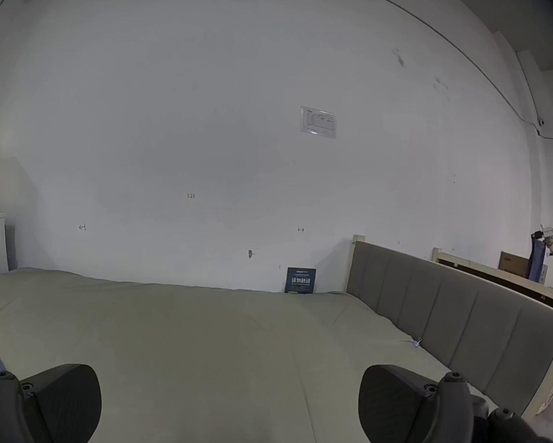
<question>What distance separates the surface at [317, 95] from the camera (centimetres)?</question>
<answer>The surface at [317, 95] sits about 127.2 centimetres away.</answer>
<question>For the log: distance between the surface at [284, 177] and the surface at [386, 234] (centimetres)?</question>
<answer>Best guess: 76.1 centimetres.</answer>
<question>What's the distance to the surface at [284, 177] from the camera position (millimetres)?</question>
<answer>The depth is 1253 millimetres.</answer>
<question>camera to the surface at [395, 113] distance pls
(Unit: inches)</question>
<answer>Approximately 55.0 inches.</answer>
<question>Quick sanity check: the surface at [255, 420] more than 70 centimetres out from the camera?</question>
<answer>nope</answer>
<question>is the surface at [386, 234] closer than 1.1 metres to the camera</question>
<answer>nope</answer>
